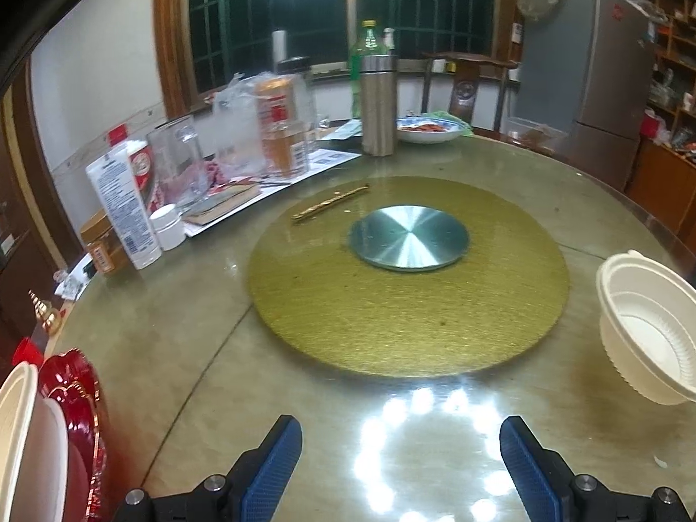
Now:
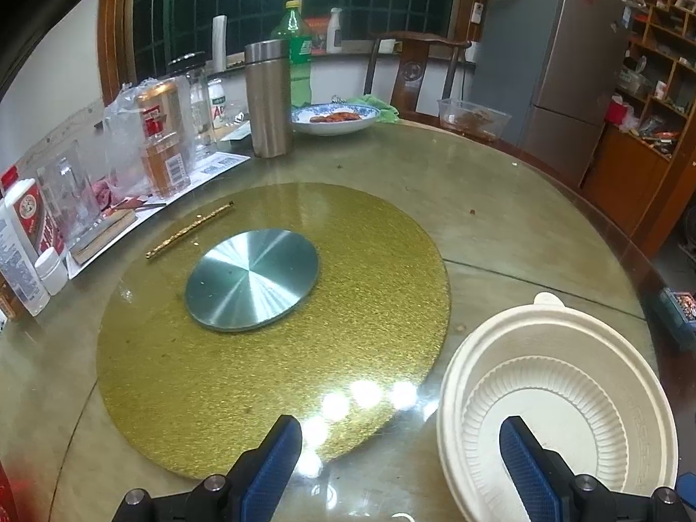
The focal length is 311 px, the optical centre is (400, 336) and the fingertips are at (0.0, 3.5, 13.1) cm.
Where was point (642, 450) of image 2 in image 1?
out of view
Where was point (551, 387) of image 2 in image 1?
[645, 320]
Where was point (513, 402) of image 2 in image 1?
[624, 325]
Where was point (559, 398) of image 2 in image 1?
[652, 327]
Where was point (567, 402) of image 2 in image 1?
[657, 331]
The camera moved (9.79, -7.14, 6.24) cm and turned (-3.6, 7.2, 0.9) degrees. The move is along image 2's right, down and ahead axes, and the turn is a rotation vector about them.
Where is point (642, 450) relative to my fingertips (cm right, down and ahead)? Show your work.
In image 1: out of view, so can't triangulate
Estimated depth ≈ 14.0 cm
Right of the camera ≈ 15.0 cm
Down from the camera ≈ 7.0 cm
Offset = (right, down, depth) - fingertips = (15.0, 7.0, 14.0) - (0.0, 3.5, 13.1) = (15.0, 3.5, 0.9) cm
Between the fingers? no
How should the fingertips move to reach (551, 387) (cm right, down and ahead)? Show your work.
In image 1: (645, 320)
Lens distortion: too large to triangulate
Estimated depth ≈ 18.9 cm
Right of the camera ≈ 10.1 cm
Down from the camera ≈ 3.4 cm
Offset = (right, down, depth) - fingertips = (10.1, 3.4, 18.9) - (0.0, 3.5, 13.1) = (10.1, -0.1, 5.8) cm
Between the fingers? no
